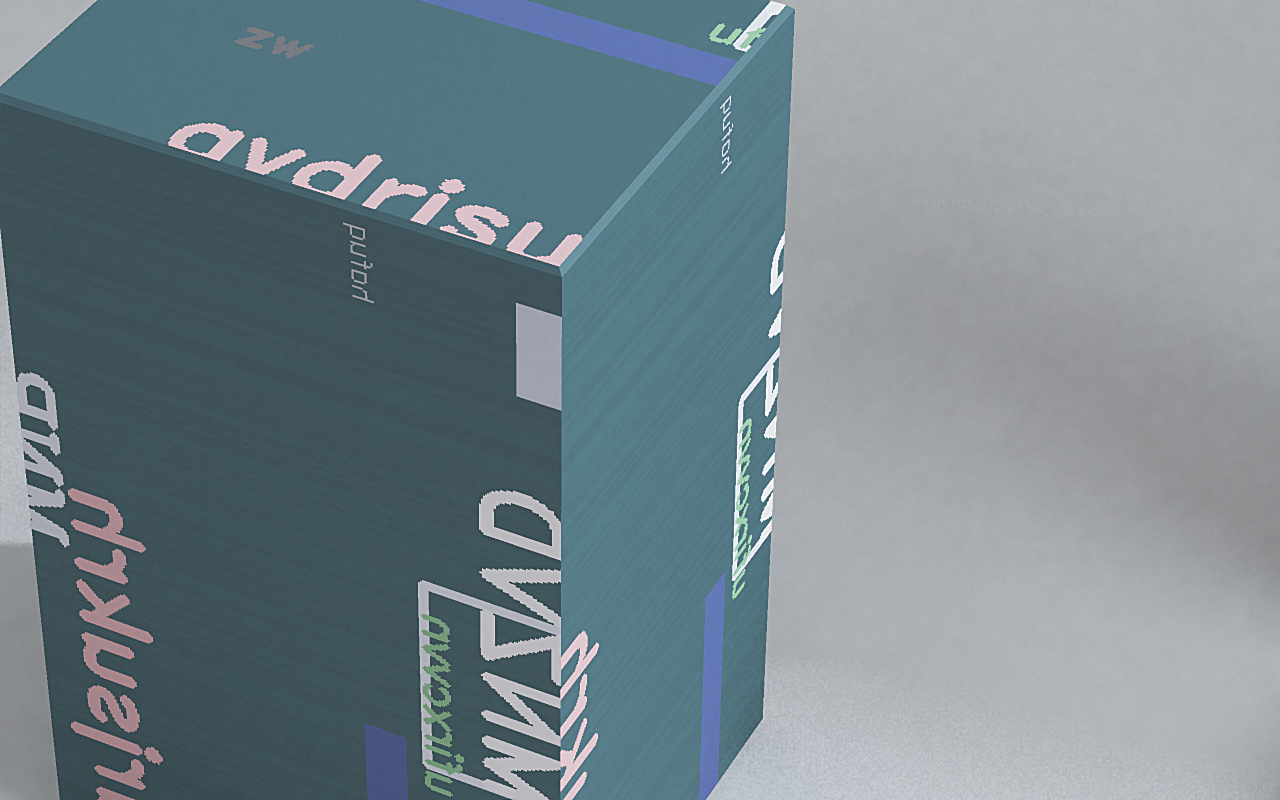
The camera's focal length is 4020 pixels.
Is it the point at x=0, y=268 or the point at x=104, y=743 that's farther from the camera? Answer: point at x=0, y=268
How far away from the viewer does the point at x=774, y=172 sit? (in centimetres) Round it. Leave out the unit. Answer: 52
Can you tell how far the point at x=42, y=297 is from the camera? (in centimetres) Round it. Leave out the unit. Answer: 51
How far does the camera sit from the point at x=269, y=356? (in centimetres) Round it. Leave out the unit. Answer: 50
Using depth, how far is the point at x=466, y=304 from the point at x=269, y=356? (in centimetres) Round it. Leave out the unit. Answer: 3
So how far away from us is the point at x=466, y=304 in this picture? (in centimetres) Round it. Leave out the unit. Answer: 48
If I'm looking through this camera, how far away is the point at x=282, y=616? (in centimetres) Round it. Leave out the unit. Answer: 52
